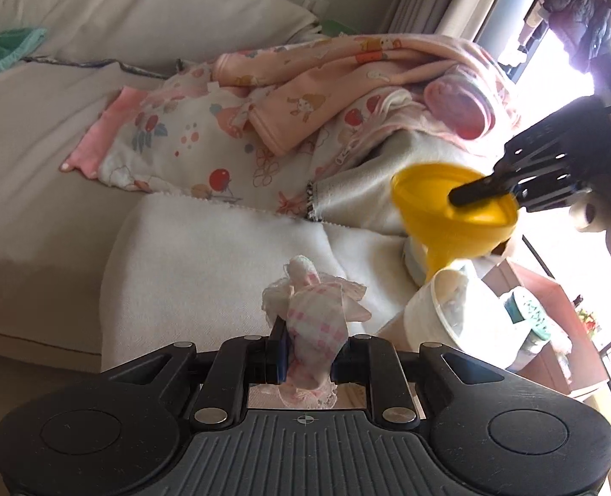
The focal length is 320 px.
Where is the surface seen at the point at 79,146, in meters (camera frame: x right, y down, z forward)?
(-0.309, -0.138, 0.341)

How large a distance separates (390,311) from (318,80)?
0.944 ft

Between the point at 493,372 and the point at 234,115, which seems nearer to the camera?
the point at 493,372

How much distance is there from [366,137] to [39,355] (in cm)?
59.6

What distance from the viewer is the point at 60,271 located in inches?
10.47

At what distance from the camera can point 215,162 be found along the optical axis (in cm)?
37.4

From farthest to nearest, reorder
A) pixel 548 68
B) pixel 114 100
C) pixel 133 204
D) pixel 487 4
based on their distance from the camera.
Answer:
pixel 548 68 → pixel 487 4 → pixel 114 100 → pixel 133 204

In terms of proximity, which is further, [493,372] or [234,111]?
[234,111]

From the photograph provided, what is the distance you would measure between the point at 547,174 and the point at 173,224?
28.9 cm

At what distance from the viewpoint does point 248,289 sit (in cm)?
23.9

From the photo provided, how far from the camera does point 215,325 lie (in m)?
0.207

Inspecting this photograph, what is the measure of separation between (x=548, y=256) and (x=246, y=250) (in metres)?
2.355

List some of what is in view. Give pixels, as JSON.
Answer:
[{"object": "white tub", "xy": [452, 314]}, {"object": "beige sofa", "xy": [26, 143]}]

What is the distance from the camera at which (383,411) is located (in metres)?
0.062

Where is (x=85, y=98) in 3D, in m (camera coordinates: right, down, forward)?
(-0.383, -0.260, 0.416)

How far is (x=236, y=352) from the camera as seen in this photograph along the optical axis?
8.9 centimetres

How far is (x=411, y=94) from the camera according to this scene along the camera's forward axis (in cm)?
31.5

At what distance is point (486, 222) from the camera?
202mm
